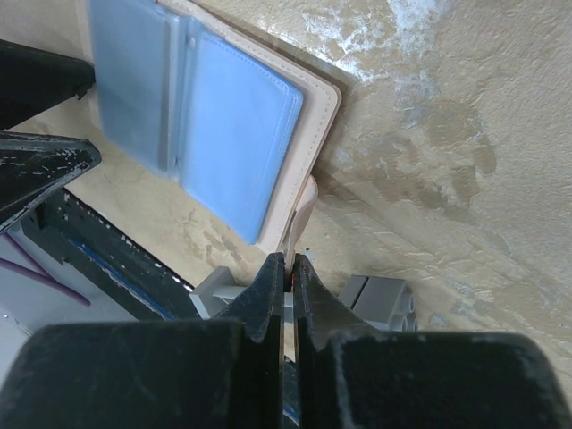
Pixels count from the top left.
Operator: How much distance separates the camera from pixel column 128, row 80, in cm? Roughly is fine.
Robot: 19 cm.
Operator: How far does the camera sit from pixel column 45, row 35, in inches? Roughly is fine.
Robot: 9 in.
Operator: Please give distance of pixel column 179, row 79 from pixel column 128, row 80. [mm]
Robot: 41 mm.
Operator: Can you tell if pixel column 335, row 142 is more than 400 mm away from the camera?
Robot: No.
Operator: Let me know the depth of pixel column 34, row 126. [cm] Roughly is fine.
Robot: 29 cm.
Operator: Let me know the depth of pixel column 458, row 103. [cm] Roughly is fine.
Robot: 12 cm.
